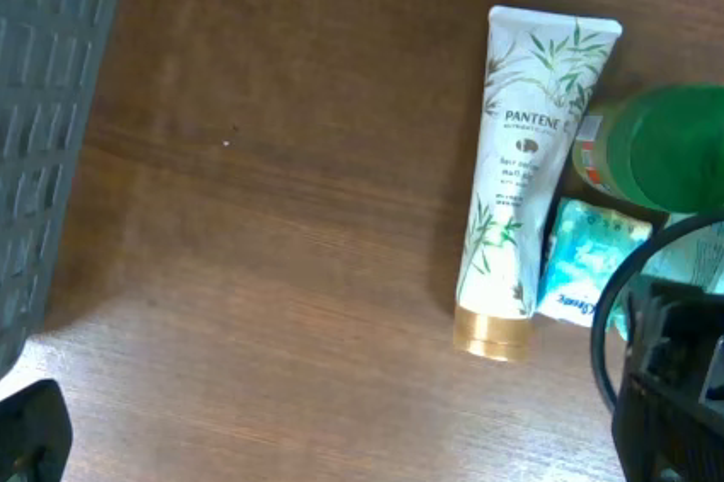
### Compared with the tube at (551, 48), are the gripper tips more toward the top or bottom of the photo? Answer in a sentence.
The gripper tips are nearer the bottom of the photo than the tube at (551, 48).

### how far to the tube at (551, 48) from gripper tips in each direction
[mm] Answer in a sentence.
The tube at (551, 48) is 121 millimetres right, 16 millimetres up and 265 millimetres forward.

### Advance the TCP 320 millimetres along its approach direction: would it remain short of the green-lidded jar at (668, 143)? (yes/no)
no

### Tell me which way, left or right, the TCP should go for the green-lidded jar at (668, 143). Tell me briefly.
Easy: right.

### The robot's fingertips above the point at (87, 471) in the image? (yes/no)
Yes.

